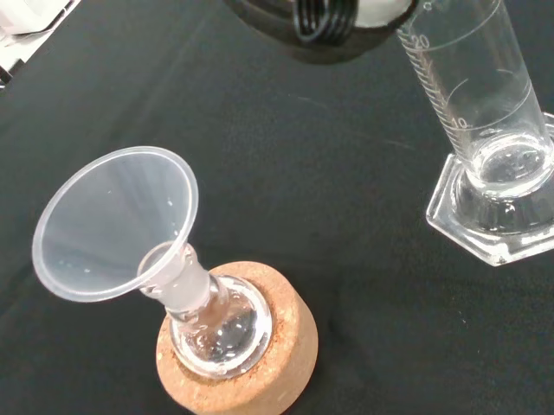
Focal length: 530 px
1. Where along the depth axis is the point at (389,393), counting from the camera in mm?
246 mm
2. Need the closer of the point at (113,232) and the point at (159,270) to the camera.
the point at (159,270)
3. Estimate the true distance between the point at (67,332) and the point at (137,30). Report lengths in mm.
355 mm
